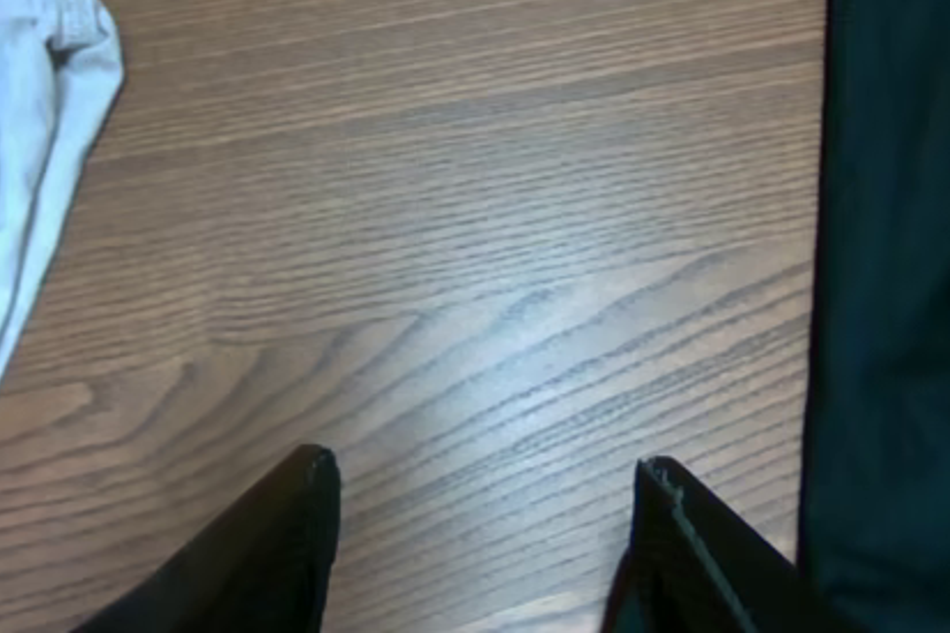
Is the gripper currently to the right of the fabric at [44, 35], so that it must move left? Return a boolean.
True
Along the line the hand is pointing, how far ahead of the fingertips does the fabric at [44, 35] lie?
Close to 21.9 cm.
